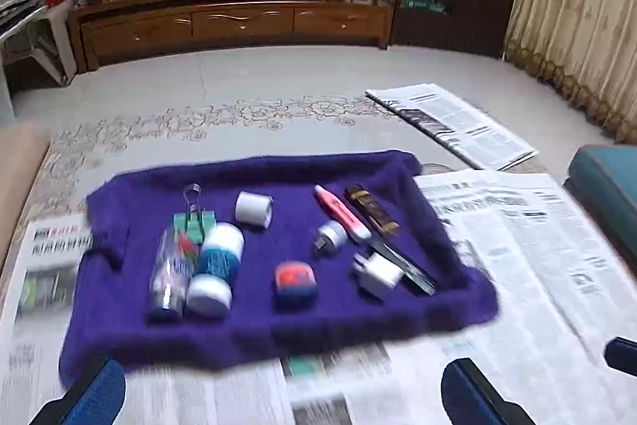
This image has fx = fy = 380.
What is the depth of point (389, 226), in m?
0.38
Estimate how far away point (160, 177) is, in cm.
39.3
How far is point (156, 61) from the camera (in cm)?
177.7
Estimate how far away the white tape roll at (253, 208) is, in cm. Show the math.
True size ≈ 3.6 cm
Edge pixels: (235, 206), (272, 213)
Apparent size = √((272 - 235)² + (213 - 206)²) = 38 px
Distance = focal length × true size / apparent size = 380 × 3.6 / 38 = 36.0 cm
